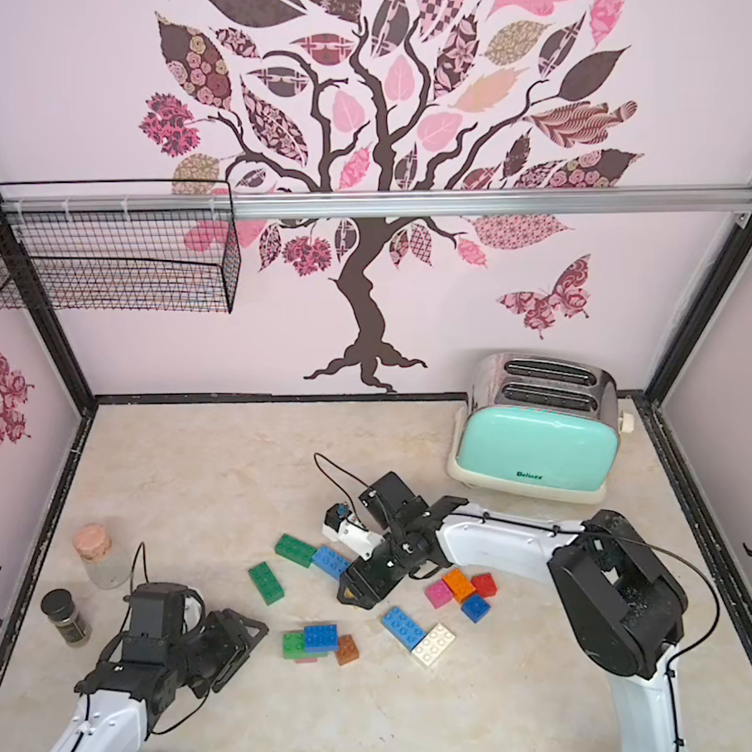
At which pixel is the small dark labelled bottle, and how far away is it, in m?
(58, 604), 0.838 m
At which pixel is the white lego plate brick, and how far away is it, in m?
(432, 644), 0.886 m
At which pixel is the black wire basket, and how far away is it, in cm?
(171, 265), 83.2 cm
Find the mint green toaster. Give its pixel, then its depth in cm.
(544, 427), 95.7 cm
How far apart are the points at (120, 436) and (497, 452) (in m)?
0.719
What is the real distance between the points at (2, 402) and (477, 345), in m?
0.868
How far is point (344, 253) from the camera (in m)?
1.046
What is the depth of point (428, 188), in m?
0.953
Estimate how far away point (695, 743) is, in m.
0.821
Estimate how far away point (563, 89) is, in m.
0.846
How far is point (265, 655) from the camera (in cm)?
88.8
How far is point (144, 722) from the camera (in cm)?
59.4
